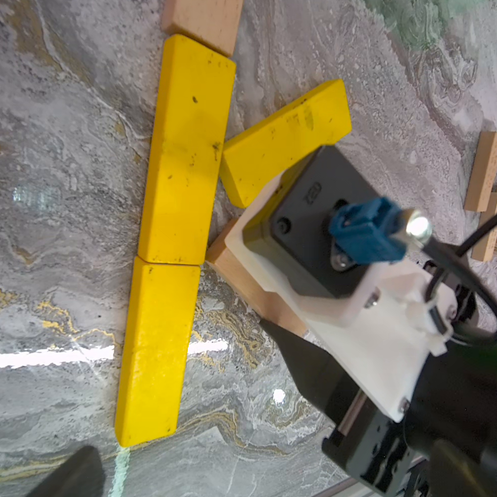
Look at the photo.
What is the two-direction offset between the gripper axis and the wood block at [204, 4]? (in inches) A rough figure will do. Left: 1 inch, up: 5 inches
What distance is the slanted yellow block at [283, 139] from the robot's fingertips? (in inches) A rough figure will do. Approx. 6 inches
Say the depth of the wood block at [204, 4]. (in inches) A rough figure will do. Approx. 5 inches
